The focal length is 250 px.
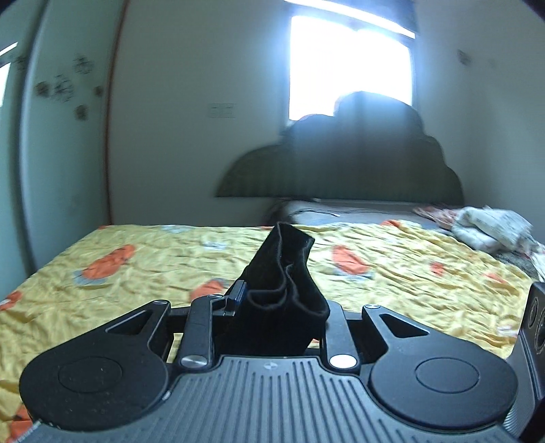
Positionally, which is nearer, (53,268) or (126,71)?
(53,268)

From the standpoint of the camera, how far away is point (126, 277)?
0.46m

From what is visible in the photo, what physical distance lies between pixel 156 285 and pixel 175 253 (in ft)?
0.55

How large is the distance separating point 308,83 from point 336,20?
63.4 cm

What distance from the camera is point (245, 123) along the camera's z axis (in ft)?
4.81

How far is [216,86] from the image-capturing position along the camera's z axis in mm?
1382

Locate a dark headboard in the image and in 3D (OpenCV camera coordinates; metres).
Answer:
(340,170), at (0.463, -0.377, 1.580)

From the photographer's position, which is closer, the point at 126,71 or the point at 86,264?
the point at 86,264

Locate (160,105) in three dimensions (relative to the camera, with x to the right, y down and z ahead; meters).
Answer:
(-0.675, -0.768, 1.351)

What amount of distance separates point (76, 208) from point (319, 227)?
1.20 metres

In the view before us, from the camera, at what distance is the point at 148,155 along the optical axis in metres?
1.42

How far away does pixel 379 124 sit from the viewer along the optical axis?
5.052 feet

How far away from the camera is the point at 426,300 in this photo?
42.9cm

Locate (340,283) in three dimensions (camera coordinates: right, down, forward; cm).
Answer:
(14.9, 11.4, 50.6)

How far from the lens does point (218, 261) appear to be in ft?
1.92

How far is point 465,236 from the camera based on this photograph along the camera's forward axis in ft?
2.86

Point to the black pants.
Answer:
[282,289]

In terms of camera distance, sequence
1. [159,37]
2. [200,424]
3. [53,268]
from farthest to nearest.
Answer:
[159,37], [53,268], [200,424]

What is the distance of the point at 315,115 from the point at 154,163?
1.06 metres
